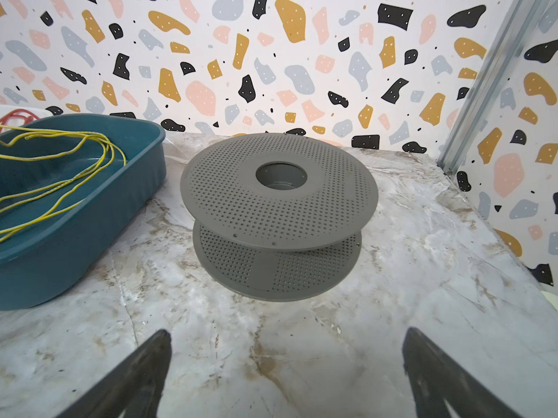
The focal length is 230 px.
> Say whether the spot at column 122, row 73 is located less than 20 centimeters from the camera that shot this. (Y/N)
N
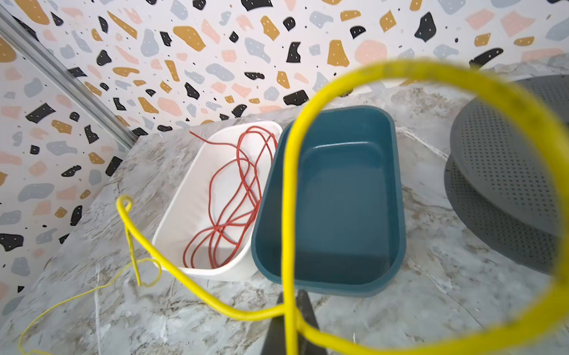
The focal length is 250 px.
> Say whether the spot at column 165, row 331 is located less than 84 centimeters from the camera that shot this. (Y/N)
Y
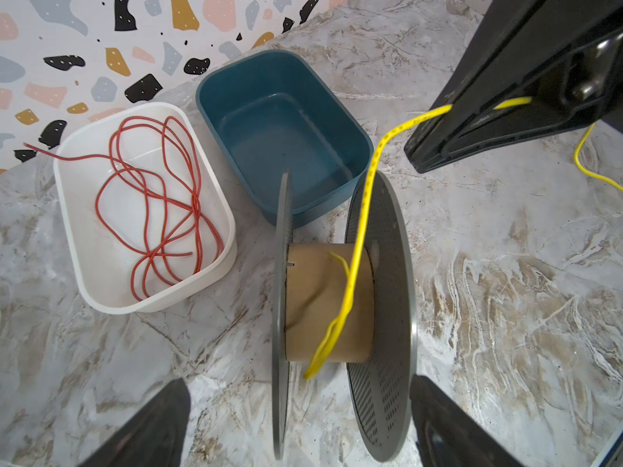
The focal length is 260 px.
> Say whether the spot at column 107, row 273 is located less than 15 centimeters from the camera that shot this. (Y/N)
N
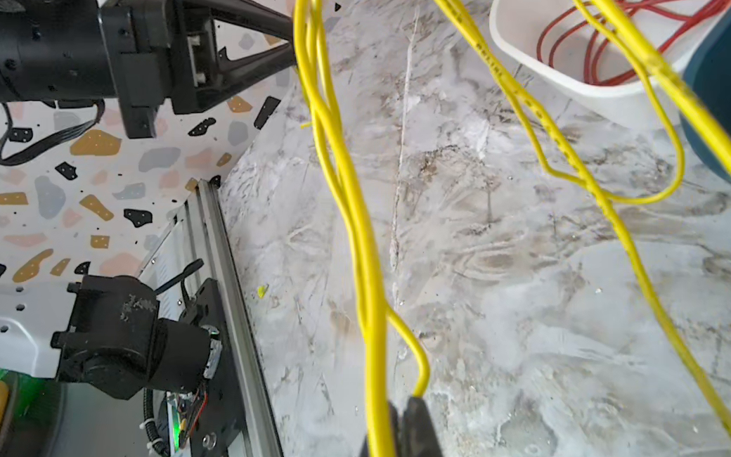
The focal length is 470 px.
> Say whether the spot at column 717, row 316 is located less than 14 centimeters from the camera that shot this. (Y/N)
N
